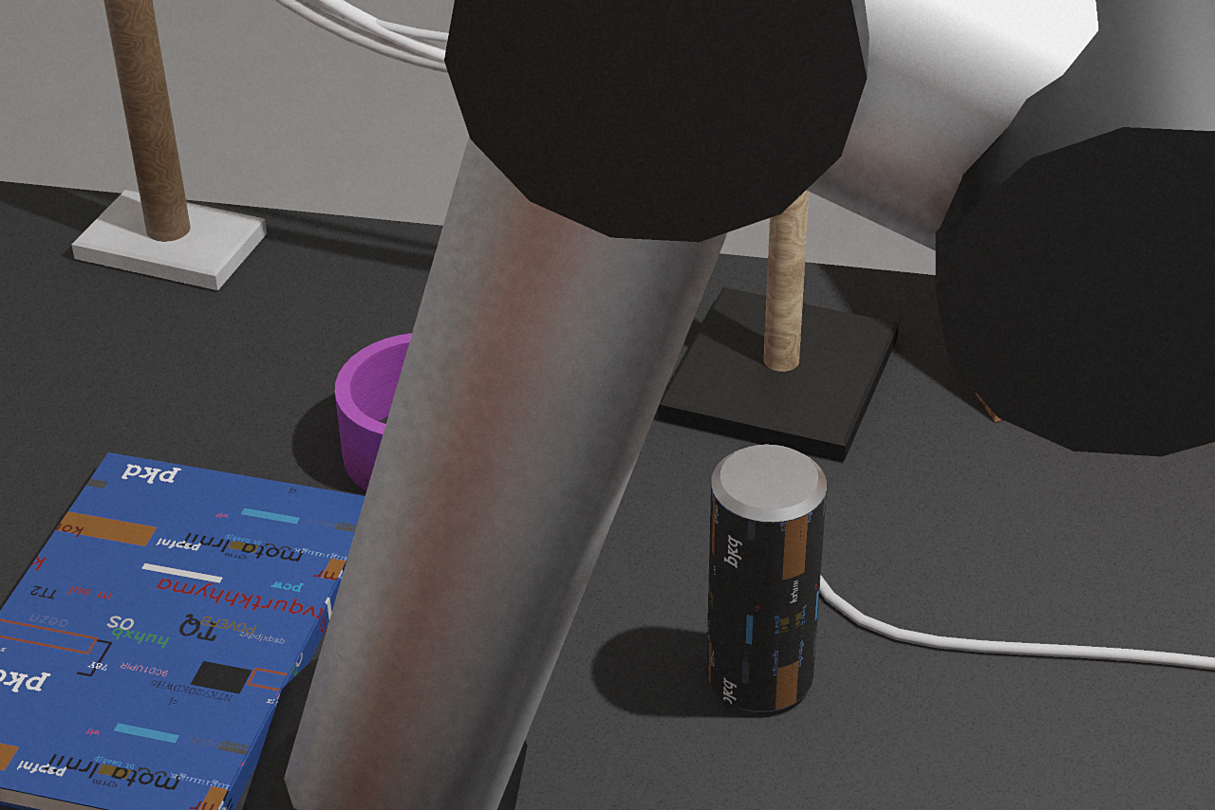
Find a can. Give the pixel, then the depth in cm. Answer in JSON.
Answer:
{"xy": [764, 576], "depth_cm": 96.8}

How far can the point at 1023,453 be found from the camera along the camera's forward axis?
1179 millimetres

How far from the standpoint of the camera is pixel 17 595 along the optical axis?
1081 millimetres

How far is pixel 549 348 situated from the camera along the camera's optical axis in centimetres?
62.2

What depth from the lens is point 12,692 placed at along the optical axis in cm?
102.9

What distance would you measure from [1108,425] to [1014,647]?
49.3 centimetres

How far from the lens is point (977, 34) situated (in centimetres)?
55.1

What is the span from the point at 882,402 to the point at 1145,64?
2.219 ft

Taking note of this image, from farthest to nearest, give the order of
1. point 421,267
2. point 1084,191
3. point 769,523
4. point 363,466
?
1. point 421,267
2. point 363,466
3. point 769,523
4. point 1084,191

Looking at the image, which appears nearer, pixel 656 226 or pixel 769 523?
pixel 656 226

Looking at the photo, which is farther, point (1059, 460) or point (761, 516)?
point (1059, 460)

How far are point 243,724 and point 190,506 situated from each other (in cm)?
16.4

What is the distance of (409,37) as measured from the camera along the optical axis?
46.23 inches

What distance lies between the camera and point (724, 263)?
132.4 centimetres

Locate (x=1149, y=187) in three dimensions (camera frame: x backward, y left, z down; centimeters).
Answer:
(-53.2, -13.7, -5.5)

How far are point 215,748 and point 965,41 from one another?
58.8 centimetres

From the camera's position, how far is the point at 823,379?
1.208 m

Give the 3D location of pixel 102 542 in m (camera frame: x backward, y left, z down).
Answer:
(-1.111, 0.267, 0.072)
